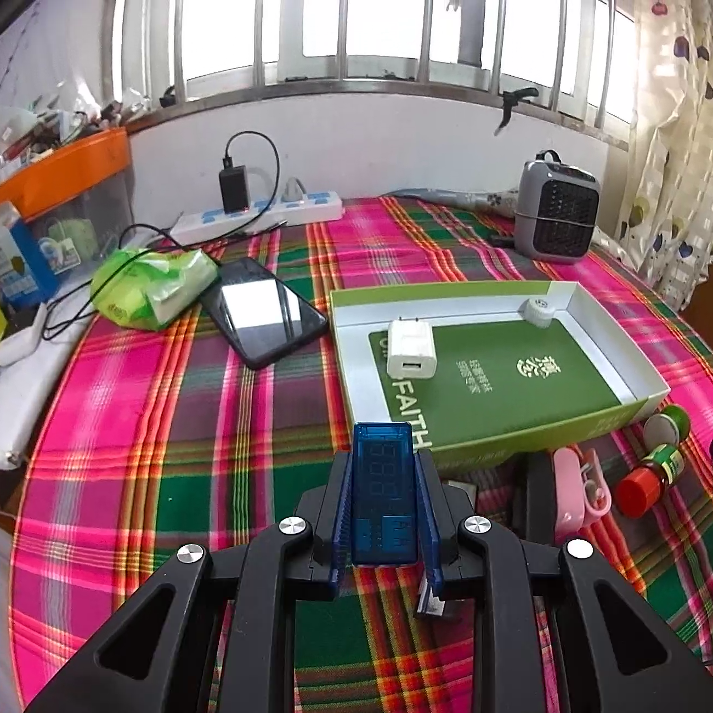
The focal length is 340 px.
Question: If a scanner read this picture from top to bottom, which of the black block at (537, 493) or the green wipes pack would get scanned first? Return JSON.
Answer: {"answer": "the green wipes pack"}

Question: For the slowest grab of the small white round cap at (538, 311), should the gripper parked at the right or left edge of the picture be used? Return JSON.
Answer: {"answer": "left"}

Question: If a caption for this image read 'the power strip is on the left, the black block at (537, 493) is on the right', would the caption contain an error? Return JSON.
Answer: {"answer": "no"}

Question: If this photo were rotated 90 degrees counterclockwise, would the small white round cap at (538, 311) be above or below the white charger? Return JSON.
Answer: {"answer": "above"}

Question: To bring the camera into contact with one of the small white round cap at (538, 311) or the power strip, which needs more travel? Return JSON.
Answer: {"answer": "the power strip"}

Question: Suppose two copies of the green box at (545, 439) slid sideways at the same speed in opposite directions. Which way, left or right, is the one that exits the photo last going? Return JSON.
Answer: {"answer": "left"}

